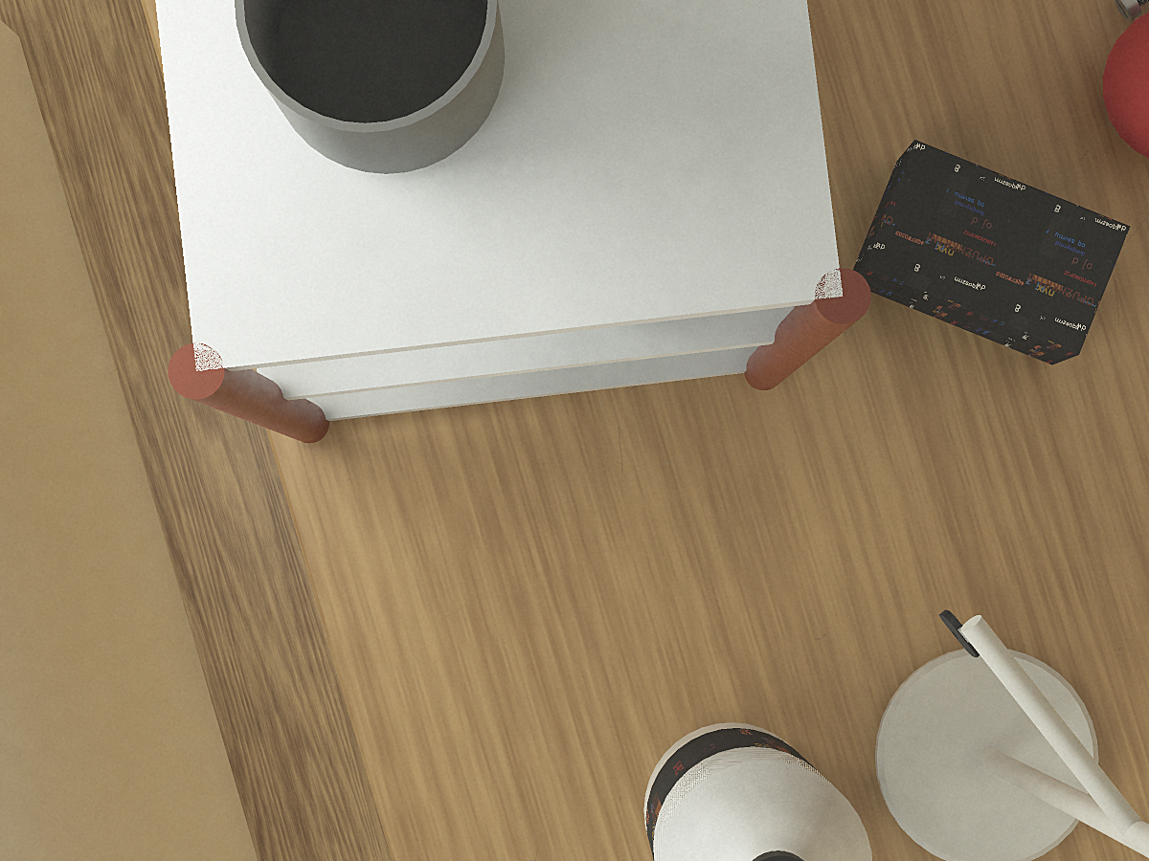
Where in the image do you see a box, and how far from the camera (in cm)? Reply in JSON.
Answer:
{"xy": [989, 253], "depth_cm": 121.8}

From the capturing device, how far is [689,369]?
1269mm

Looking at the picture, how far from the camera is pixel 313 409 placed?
3.978 ft

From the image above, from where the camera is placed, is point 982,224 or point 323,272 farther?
point 982,224

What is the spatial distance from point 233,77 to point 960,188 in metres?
0.438

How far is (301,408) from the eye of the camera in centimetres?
115.4

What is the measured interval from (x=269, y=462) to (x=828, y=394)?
0.967 m

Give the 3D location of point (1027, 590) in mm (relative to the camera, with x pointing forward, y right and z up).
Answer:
(1281, 228, -81)

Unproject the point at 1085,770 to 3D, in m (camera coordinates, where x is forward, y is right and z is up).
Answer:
(0.918, 0.184, -0.123)

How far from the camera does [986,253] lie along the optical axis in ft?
3.997

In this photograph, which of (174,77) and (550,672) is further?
(550,672)

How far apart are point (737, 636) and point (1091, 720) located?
0.592 feet

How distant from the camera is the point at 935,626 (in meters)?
1.280

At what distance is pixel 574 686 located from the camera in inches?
50.36

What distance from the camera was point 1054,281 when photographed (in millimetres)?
1218

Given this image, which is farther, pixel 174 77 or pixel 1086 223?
pixel 1086 223

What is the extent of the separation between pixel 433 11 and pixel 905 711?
0.509 m

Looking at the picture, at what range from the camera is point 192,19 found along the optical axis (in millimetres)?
909
